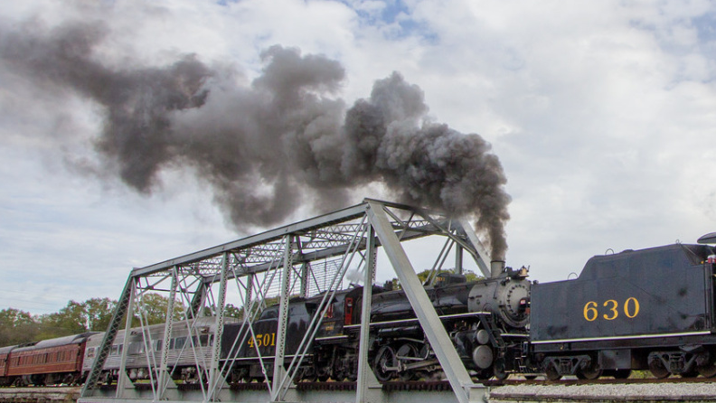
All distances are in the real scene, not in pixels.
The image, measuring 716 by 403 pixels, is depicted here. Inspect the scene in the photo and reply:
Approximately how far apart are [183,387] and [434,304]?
17.3 m

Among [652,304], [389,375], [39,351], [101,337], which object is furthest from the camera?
[39,351]

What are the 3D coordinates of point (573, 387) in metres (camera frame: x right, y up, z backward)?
(3.96, -3.45, -14.42)

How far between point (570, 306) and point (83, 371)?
34298 millimetres

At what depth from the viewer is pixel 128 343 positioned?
3609 centimetres

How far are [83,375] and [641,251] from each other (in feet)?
118

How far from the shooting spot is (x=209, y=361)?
28.0 meters

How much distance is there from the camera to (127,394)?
3709 centimetres

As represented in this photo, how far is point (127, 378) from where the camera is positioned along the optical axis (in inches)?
1471

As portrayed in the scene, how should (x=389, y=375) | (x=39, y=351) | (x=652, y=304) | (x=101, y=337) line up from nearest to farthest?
1. (x=652, y=304)
2. (x=389, y=375)
3. (x=101, y=337)
4. (x=39, y=351)

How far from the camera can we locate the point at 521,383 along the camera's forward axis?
16.8 m

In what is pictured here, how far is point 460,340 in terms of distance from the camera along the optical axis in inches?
774

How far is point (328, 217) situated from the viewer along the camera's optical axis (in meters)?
22.0

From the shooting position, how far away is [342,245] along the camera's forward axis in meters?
23.2

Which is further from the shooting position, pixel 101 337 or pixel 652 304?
pixel 101 337

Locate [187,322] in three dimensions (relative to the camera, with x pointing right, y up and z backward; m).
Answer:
(-5.58, -4.22, -30.79)

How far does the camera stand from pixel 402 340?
21.0 meters

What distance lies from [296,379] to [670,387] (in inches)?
558

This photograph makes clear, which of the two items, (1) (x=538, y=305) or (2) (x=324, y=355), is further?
(2) (x=324, y=355)

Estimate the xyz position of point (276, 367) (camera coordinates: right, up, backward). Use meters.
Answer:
(-1.97, -4.48, -23.13)

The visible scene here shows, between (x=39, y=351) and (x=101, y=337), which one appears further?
(x=39, y=351)

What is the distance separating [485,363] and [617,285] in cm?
469

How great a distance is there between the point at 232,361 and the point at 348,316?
19.3 feet
